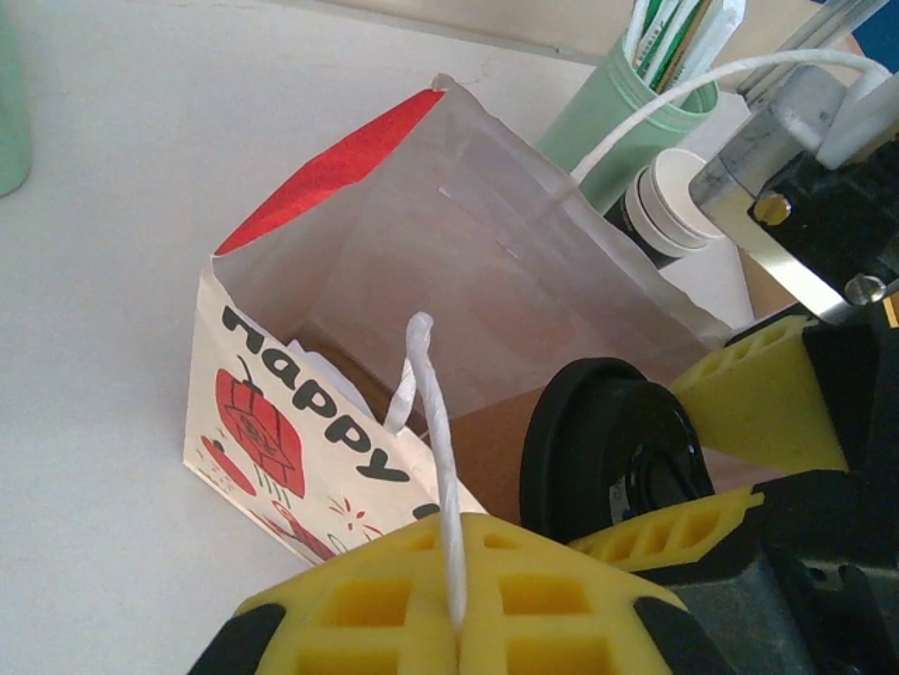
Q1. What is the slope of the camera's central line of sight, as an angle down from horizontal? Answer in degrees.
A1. 57

